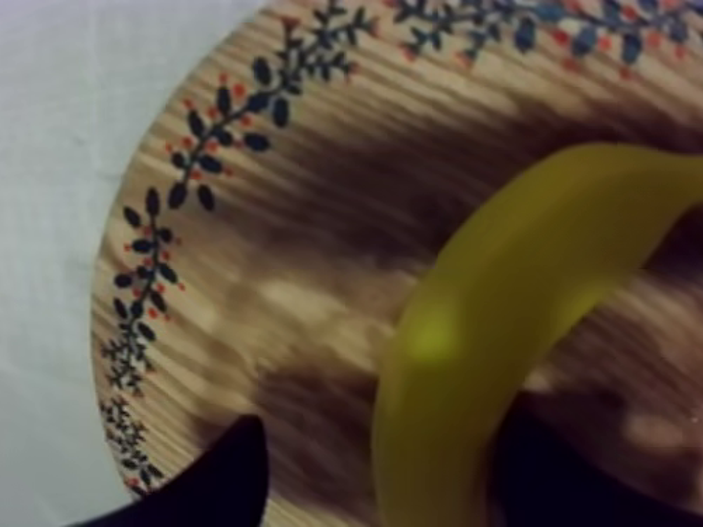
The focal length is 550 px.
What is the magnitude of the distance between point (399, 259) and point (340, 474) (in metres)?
0.10

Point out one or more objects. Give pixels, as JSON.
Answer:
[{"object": "yellow banana", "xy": [518, 281]}]

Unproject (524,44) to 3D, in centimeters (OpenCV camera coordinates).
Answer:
(4.6, -6.0, 13.4)

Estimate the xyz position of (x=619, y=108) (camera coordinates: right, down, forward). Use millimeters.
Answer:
(72, -42, 129)

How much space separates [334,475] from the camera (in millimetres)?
208

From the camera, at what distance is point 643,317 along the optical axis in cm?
14.5

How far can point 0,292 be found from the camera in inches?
10.60

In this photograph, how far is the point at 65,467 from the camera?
301mm

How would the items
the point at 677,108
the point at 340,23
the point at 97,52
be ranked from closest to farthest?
the point at 677,108 < the point at 340,23 < the point at 97,52

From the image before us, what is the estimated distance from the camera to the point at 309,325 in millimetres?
189

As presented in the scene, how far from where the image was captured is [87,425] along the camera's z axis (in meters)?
0.28

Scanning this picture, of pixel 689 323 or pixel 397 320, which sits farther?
pixel 397 320

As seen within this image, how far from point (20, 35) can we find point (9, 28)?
12mm

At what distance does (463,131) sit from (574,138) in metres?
0.03

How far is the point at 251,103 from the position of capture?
168 mm

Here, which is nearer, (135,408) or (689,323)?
(689,323)

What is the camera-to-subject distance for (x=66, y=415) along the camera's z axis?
0.927ft

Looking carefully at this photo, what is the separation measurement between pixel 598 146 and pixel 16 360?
0.33m
